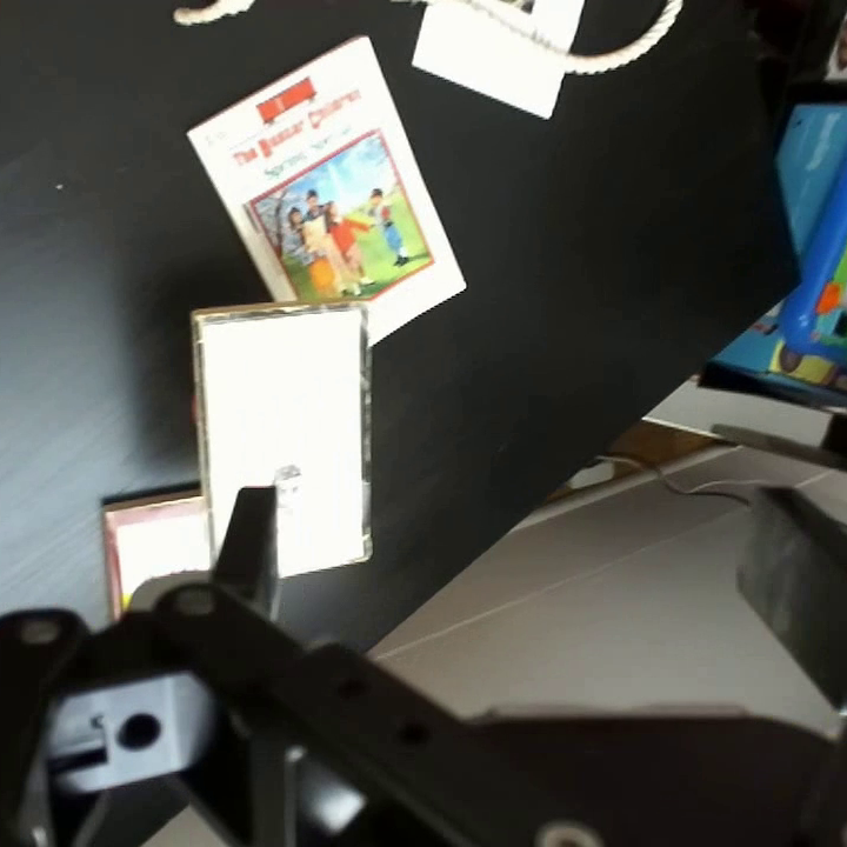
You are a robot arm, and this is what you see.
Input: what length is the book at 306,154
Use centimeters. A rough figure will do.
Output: around 19cm
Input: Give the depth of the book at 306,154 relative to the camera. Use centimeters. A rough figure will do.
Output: around 57cm
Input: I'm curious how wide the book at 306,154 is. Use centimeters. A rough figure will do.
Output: around 13cm
